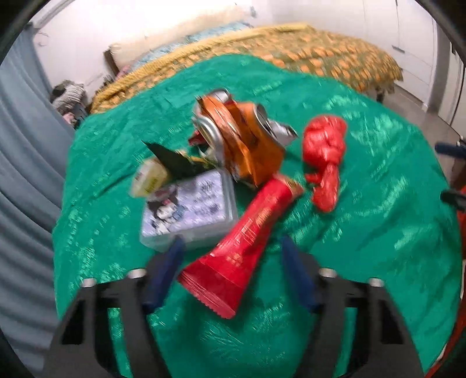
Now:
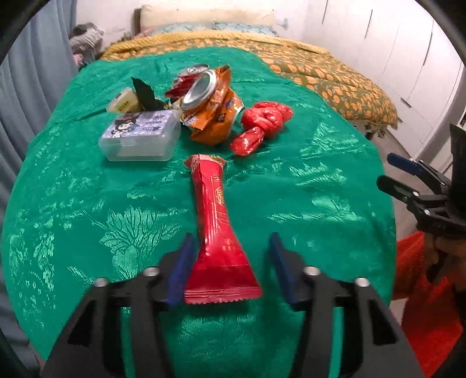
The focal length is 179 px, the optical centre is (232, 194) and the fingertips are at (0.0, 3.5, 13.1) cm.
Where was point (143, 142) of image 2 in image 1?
[205, 234]
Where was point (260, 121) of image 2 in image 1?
[329, 154]
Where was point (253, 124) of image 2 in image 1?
[324, 161]
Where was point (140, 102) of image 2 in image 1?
[170, 171]
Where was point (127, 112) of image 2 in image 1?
[158, 189]
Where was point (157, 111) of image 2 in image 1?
[198, 177]
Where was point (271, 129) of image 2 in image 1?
[340, 158]
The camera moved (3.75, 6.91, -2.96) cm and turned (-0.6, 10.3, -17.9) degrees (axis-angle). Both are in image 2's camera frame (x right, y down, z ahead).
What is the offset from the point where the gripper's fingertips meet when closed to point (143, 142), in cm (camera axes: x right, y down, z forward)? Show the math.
Match in image 1: (205, 234)
Lens distortion: too large to triangulate
Depth by eye ≈ 15.8 cm
Right of the camera ≈ -9.0 cm
Down from the camera ≈ -5.3 cm
Offset = (right, down, depth) - fingertips = (-9.0, -5.3, 15.8) - (0.0, 3.5, 13.1) = (-9.0, -8.8, 2.7) cm
Between the fingers? no
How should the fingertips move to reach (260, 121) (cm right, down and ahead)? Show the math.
Match in image 1: (329, 154)
Lens distortion: too large to triangulate
Depth by eye ≈ 18.8 cm
Right of the camera ≈ 3.2 cm
Down from the camera ≈ -8.3 cm
Offset = (right, down, depth) - fingertips = (3.2, -8.3, 18.8) - (0.0, 3.5, 13.1) = (3.2, -11.8, 5.7) cm
Between the fingers? no
